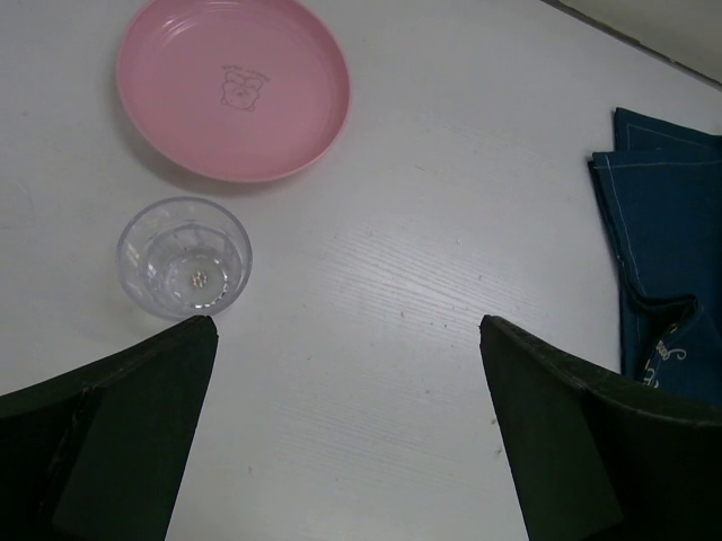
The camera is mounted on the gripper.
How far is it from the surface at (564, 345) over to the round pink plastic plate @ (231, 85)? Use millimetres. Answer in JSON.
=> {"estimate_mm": 407}
